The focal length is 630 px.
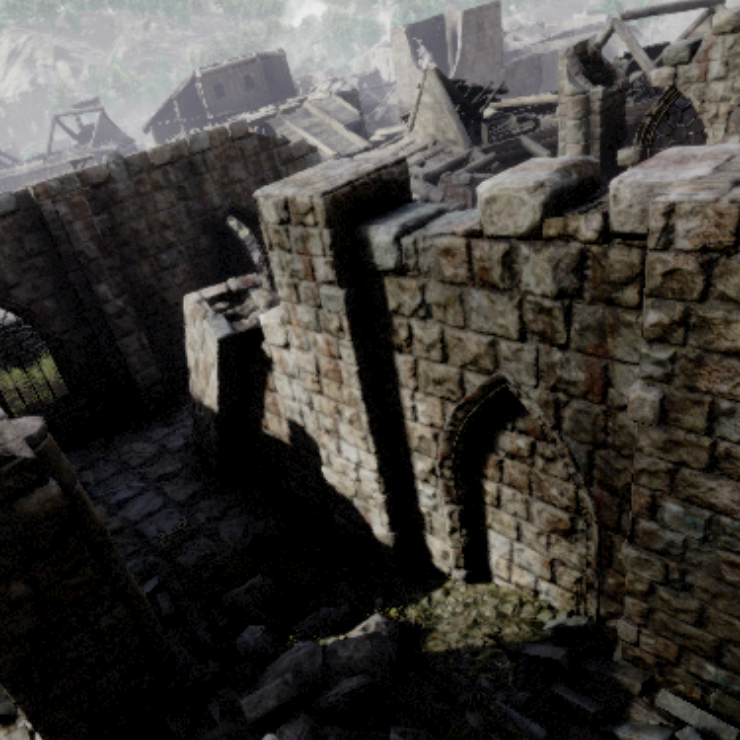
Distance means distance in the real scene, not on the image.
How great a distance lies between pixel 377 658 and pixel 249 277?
22.1 ft

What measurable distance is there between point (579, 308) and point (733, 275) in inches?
55.2

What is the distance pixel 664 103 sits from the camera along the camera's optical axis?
18750mm

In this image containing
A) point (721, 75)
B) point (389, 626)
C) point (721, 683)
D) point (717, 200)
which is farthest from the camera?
point (721, 75)

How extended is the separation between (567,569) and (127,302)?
12.1 metres

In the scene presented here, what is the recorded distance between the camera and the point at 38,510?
17.4 feet

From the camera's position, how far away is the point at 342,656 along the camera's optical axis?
6.99 metres

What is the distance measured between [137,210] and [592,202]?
1304cm

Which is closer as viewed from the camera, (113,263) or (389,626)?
(389,626)

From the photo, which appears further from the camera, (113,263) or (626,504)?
(113,263)

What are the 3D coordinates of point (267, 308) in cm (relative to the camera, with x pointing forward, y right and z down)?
(1061, -175, -98)

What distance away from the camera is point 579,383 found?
5947 mm

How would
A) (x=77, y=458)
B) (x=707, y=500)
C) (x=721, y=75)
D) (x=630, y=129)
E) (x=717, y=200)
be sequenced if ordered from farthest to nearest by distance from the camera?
(x=630, y=129) → (x=721, y=75) → (x=77, y=458) → (x=707, y=500) → (x=717, y=200)

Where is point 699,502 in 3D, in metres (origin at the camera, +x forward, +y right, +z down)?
(5.15, 2.53, 1.06)

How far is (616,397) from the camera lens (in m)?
5.73

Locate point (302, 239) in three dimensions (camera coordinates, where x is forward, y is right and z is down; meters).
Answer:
(7.38, -0.80, -1.45)

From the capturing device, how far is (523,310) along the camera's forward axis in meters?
6.05

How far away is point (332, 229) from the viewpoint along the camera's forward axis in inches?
276

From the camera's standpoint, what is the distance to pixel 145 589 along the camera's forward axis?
993 centimetres

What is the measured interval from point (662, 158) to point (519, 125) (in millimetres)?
29524

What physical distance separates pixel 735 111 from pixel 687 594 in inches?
504

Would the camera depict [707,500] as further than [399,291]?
No

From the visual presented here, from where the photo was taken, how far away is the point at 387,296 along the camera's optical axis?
7.31 meters
